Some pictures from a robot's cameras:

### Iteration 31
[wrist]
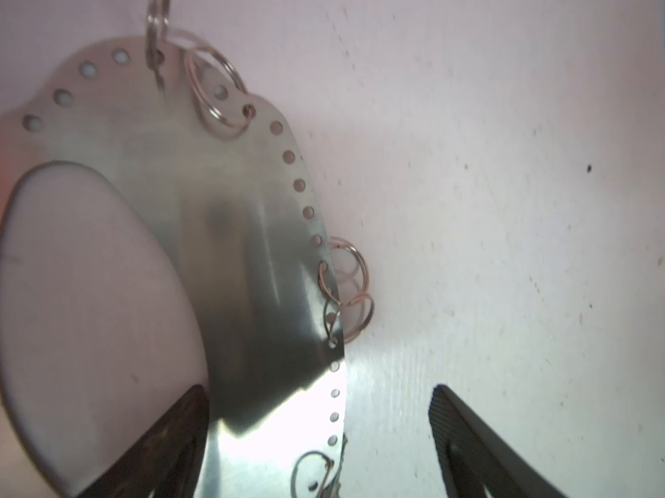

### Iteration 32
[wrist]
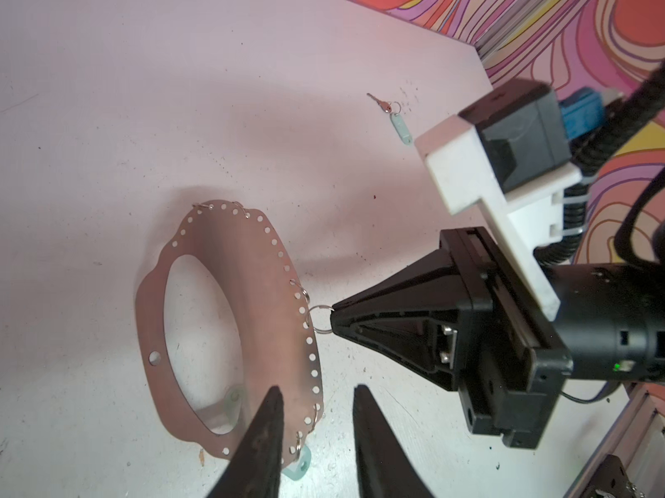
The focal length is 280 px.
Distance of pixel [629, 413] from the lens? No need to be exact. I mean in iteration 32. It's 493 millimetres away.
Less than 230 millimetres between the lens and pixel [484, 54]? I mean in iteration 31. Yes

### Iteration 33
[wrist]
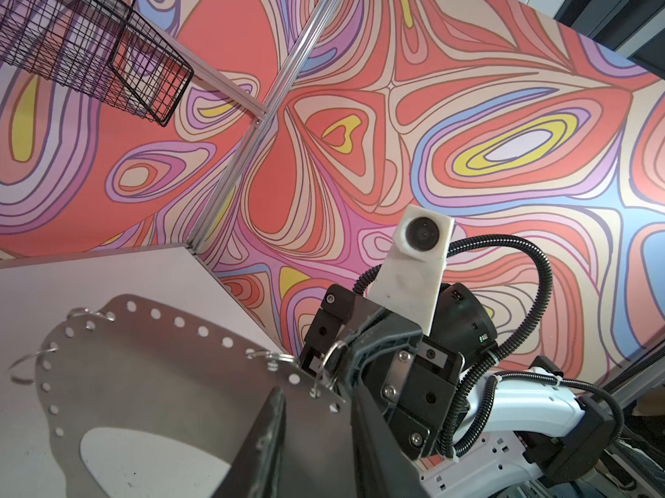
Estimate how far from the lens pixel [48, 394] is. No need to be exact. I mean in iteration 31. 78 millimetres from the camera.

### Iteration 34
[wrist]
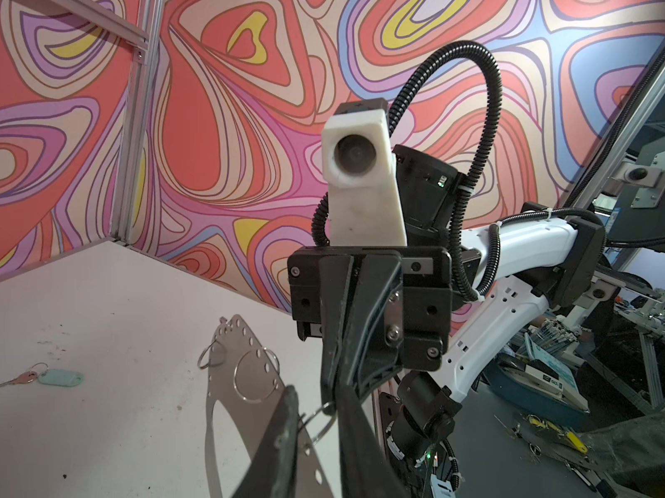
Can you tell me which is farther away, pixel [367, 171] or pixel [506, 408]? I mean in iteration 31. My answer is pixel [506, 408].
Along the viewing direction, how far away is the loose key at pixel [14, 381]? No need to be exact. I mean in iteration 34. Around 344 millimetres.

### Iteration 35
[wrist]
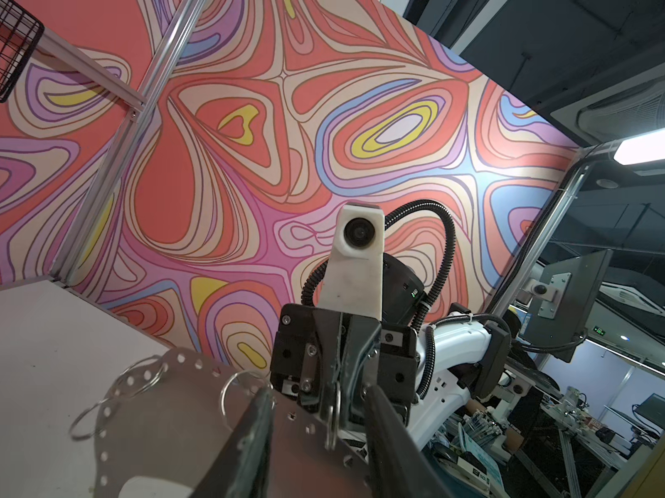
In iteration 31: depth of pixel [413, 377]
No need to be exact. Its depth is about 138 millimetres.

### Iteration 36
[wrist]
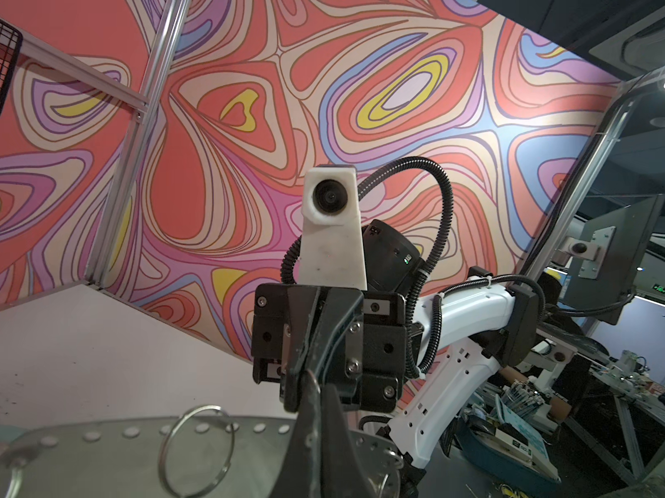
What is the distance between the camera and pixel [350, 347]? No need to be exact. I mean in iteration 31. Pixel [350, 347] sits about 121 millimetres away.
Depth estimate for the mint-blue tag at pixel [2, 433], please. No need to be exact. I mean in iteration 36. Depth: 347 millimetres.
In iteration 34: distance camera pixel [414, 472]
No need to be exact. 459 millimetres.
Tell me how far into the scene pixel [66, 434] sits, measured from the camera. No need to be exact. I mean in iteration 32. Pixel [66, 434] sits about 159 millimetres away.
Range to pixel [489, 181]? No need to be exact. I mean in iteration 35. Pixel [489, 181] sits about 746 millimetres away.
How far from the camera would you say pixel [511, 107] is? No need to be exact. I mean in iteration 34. 614 millimetres.
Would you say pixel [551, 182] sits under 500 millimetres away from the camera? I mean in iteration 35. No
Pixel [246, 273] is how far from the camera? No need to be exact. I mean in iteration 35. Somewhere near 721 millimetres.
